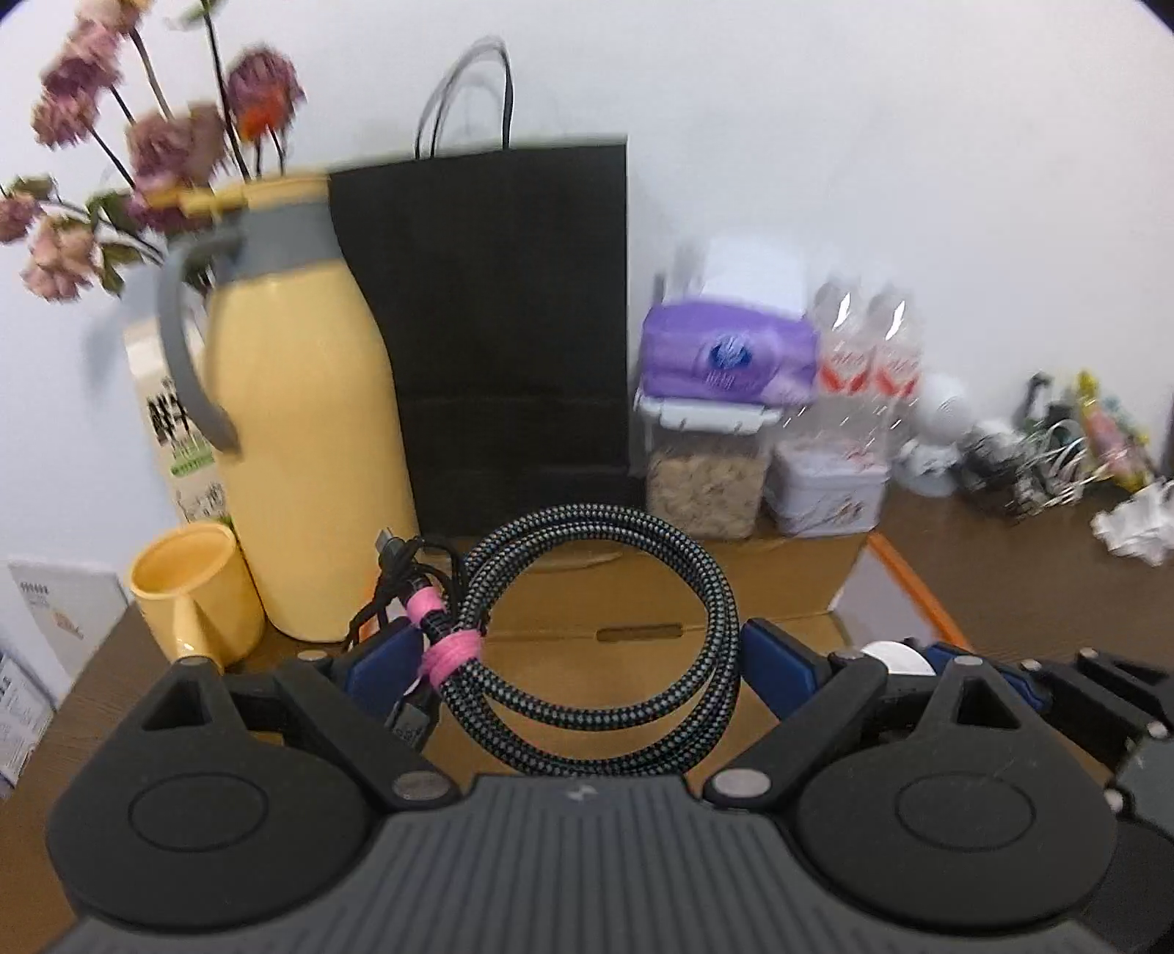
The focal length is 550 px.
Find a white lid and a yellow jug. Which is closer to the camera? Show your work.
White lid: pixel (670, 412), depth ≈ 41.0 cm
Yellow jug: pixel (291, 398), depth ≈ 28.1 cm
Comparison: 28.1 < 41.0
Closer to the camera: yellow jug
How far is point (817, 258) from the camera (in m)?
0.479
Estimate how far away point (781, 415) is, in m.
0.413
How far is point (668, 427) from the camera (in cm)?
42.6
